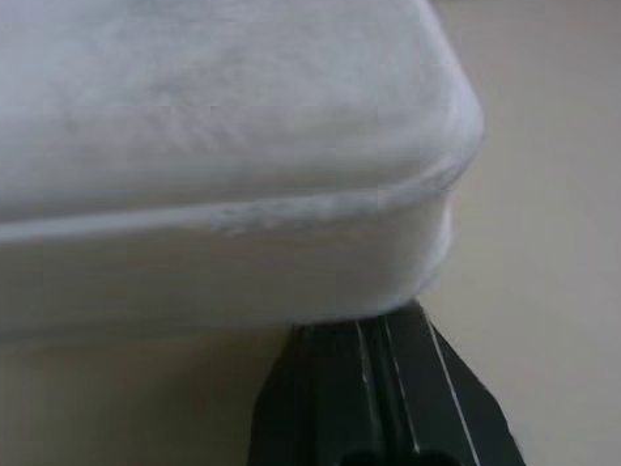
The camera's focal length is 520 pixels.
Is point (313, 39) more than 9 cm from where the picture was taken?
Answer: No
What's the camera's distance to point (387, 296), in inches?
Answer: Roughly 2.6 in
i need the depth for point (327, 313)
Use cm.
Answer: Roughly 6.6 cm
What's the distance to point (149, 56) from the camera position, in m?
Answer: Roughly 0.066 m
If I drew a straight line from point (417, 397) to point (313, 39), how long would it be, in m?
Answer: Roughly 0.046 m
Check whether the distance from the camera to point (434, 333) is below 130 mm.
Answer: Yes
